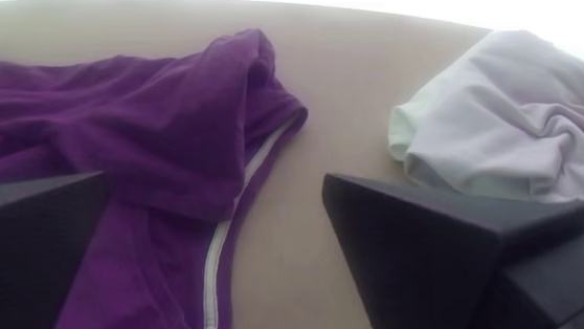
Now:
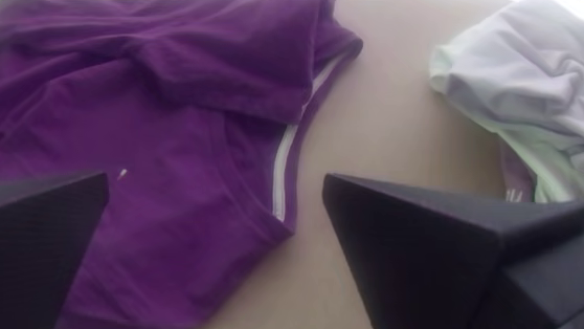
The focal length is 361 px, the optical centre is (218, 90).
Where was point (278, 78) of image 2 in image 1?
[204, 169]
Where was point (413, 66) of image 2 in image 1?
[369, 131]
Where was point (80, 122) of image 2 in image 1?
hidden
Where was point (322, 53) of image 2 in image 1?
[259, 129]
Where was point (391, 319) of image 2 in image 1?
on the gripper
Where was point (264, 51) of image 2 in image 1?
[186, 139]
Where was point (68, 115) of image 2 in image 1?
out of view
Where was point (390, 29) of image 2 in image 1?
[342, 86]
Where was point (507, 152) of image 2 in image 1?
hidden
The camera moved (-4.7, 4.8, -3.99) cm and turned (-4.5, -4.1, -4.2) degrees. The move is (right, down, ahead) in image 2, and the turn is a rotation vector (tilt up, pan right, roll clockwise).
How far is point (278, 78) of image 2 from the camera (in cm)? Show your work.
Same point in image 1: (204, 169)
Lens distortion: small
Without the rotation = (204, 169) rotated by (4.5, 4.1, 4.2) degrees = (225, 139)
Shift in y = 139 - 78 = 61 px
Pixels from centre = 139 - 90 = 49 px
Depth = (focal length · move down - pixels from centre · move ahead) / shift = (361 · 4.8 - 49 · (-3.99)) / 61 = (1732.8 - (-195.51)) / 61 = 1928.31 / 61 = 31.6 cm
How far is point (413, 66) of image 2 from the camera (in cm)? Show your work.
Same point in image 1: (369, 131)
Lens distortion: too large to triangulate
Estimated depth ≈ 33.0 cm
